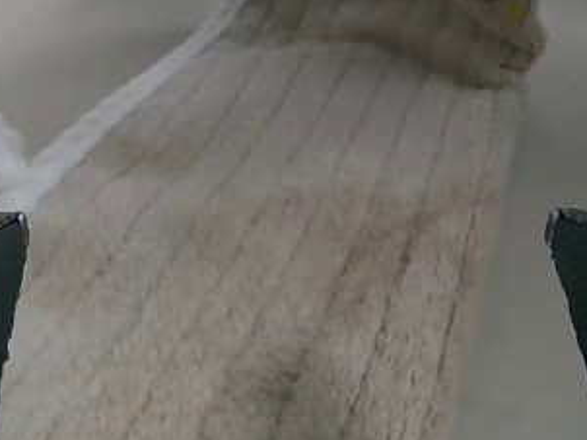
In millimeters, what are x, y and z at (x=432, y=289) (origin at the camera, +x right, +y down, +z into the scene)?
(30, 15, 174)

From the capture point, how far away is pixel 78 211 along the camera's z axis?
181 mm

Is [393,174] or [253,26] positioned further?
[253,26]

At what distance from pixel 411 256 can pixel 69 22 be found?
162mm

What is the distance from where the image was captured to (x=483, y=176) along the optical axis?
219 millimetres

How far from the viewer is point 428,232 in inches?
7.51

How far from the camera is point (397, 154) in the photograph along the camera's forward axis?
0.217m

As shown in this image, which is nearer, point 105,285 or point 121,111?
point 105,285

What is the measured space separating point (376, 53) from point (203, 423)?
16.1cm

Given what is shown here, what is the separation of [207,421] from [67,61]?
15.5 centimetres

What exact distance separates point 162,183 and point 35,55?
91mm

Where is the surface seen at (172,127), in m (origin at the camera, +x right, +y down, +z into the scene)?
(-0.034, -0.026, 0.215)

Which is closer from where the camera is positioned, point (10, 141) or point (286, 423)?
point (286, 423)

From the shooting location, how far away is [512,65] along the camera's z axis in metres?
0.262

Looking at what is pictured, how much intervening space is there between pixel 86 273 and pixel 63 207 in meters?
0.027

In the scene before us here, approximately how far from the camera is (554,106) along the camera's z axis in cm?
26.1

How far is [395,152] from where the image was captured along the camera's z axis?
0.218 m

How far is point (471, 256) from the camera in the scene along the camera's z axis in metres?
0.187

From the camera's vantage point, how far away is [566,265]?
101 millimetres

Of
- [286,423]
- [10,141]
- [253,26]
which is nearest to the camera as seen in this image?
[286,423]

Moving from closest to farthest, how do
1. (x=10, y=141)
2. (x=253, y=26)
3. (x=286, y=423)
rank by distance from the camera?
(x=286, y=423) → (x=10, y=141) → (x=253, y=26)

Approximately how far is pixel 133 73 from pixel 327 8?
72 millimetres

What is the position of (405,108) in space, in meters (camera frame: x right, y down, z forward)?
(0.034, -0.035, 0.240)
